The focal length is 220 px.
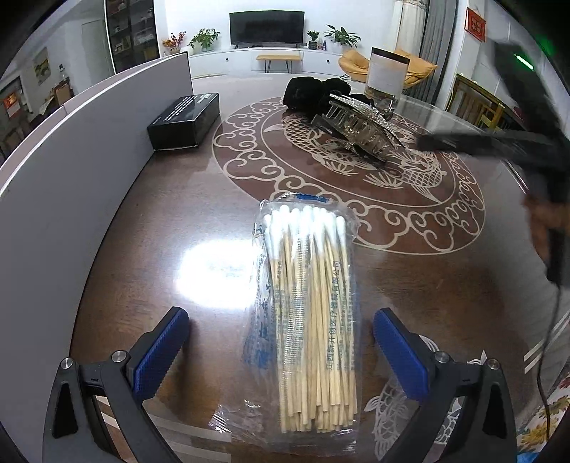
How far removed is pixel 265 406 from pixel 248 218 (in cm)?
13.2

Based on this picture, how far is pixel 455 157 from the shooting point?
0.267 m

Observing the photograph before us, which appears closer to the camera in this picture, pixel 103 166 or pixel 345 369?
pixel 345 369

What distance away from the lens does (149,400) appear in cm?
9.2

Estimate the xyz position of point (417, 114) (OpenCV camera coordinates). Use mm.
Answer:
(323, -320, 367)

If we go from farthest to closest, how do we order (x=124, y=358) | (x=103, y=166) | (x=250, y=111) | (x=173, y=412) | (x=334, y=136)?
(x=250, y=111)
(x=334, y=136)
(x=103, y=166)
(x=173, y=412)
(x=124, y=358)

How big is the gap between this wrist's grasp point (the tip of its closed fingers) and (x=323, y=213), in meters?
0.065

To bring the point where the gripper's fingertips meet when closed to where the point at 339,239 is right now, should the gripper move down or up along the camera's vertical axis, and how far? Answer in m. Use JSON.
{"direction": "up", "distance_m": 0.042}

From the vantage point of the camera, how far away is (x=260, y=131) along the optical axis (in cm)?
24.6

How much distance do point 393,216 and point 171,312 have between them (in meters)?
0.186

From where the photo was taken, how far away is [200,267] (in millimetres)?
143

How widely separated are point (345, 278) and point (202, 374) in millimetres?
99

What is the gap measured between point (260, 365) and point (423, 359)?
0.077 metres

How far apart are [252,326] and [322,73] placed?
11.325 ft

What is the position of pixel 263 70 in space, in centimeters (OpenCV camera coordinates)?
(-23.8, -249.8, 228.5)

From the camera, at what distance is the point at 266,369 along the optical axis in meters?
0.102

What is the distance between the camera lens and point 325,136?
0.801 ft

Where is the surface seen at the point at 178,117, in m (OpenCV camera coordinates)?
(-0.118, -0.154, 0.200)

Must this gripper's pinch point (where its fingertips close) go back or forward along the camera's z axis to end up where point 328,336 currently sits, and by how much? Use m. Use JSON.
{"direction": "back", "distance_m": 0.028}

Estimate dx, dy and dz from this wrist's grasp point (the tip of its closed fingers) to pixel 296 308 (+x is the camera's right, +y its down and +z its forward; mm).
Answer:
(8, -5, -21)

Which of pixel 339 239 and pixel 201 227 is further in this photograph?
pixel 201 227

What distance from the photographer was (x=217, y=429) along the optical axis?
88 millimetres

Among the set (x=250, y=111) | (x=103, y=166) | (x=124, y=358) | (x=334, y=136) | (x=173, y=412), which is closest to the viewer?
(x=124, y=358)

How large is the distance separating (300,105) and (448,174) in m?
0.233

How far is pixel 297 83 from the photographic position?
242mm

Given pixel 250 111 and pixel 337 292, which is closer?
pixel 337 292

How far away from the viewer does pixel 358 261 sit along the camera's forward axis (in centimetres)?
15.0
